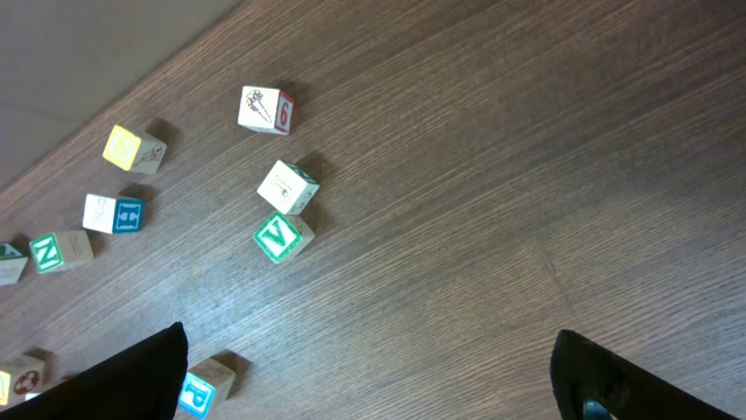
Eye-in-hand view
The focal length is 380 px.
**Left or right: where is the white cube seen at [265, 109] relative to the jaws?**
left

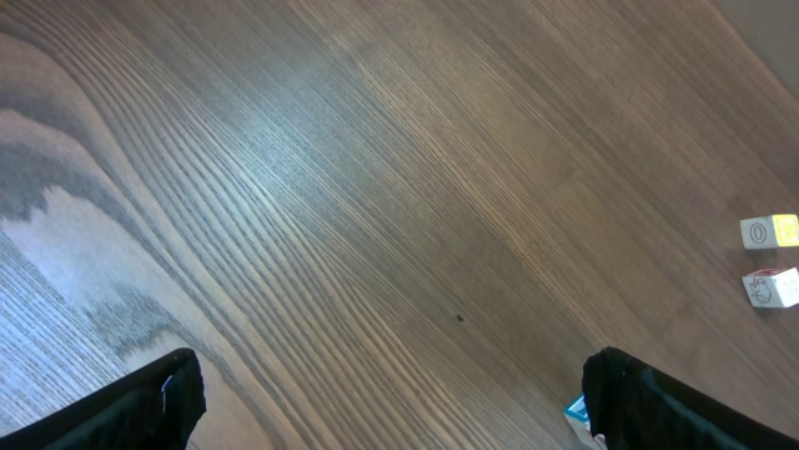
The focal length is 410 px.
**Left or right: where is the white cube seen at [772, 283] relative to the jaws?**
right

